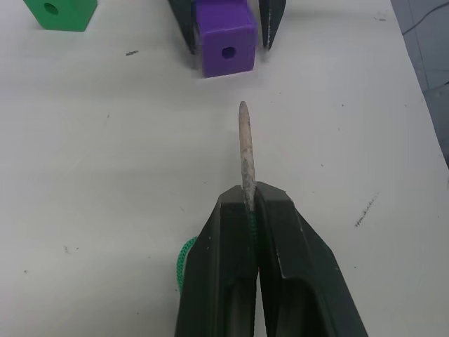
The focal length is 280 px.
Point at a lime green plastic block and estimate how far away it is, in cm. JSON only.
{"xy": [55, 14], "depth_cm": 16.4}
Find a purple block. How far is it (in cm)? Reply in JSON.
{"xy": [226, 22], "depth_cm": 13.1}
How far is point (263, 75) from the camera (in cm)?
15.1
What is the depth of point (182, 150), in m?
0.130
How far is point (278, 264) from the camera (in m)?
0.061
